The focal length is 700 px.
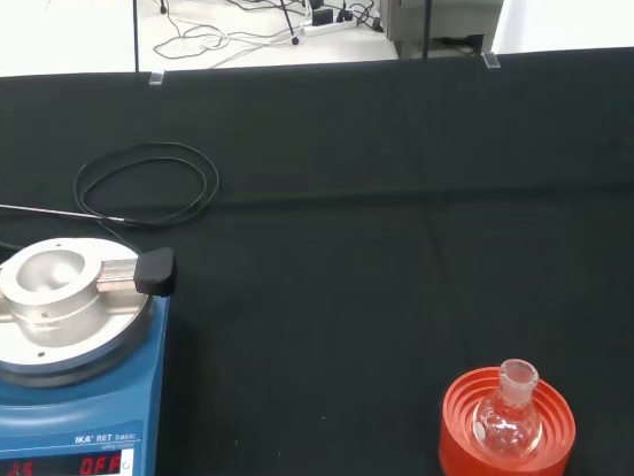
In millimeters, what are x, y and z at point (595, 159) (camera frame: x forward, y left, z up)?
(856, -336, 95)

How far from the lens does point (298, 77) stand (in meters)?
1.02

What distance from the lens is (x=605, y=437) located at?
0.57 metres

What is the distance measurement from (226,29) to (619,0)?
173.2 centimetres

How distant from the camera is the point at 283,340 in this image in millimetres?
647

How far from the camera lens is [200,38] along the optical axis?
9.512ft

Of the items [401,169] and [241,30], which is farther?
[241,30]

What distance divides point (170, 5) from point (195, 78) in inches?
91.39

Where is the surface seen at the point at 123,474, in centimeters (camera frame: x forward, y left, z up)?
(49.4, 13.5, -16.5)

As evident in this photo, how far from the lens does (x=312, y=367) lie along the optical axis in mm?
624

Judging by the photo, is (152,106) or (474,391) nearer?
(474,391)

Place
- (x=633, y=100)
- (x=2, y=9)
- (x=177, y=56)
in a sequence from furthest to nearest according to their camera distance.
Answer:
1. (x=2, y=9)
2. (x=177, y=56)
3. (x=633, y=100)

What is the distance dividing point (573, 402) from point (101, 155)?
0.61 m

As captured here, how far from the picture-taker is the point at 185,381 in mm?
615

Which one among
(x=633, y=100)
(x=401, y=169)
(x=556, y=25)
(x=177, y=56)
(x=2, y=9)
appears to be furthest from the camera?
(x=2, y=9)

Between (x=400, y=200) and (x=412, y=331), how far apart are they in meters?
0.20

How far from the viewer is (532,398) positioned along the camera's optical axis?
51.0 cm

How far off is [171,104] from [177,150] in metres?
0.12

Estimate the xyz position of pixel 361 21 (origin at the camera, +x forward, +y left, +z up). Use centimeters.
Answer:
(298.0, -18.7, 92.2)

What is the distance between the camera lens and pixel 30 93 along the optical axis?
1.00 meters

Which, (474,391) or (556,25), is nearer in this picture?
(474,391)

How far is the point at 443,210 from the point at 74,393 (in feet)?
1.43

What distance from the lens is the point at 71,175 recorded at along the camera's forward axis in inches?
33.40
